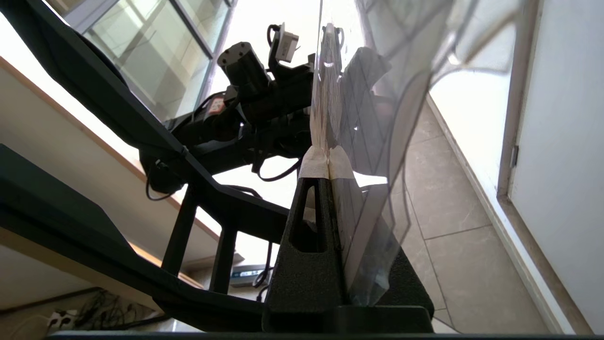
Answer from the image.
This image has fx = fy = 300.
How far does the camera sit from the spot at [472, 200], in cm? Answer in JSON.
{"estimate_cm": 144.2}
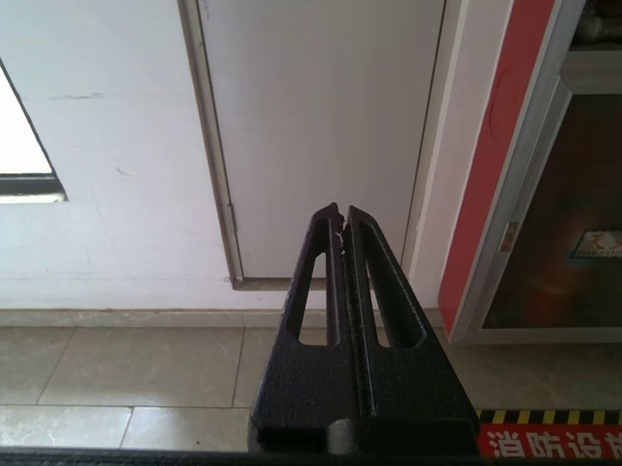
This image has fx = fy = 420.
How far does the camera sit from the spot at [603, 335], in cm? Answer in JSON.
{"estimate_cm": 121.9}
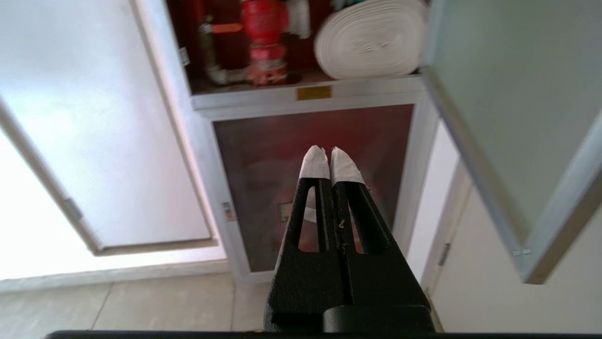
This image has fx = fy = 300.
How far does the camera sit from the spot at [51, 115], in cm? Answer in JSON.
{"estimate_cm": 100.3}
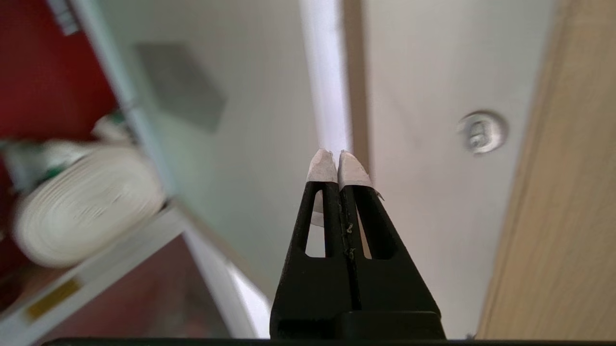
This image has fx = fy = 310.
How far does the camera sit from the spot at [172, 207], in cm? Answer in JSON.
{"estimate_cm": 74.0}
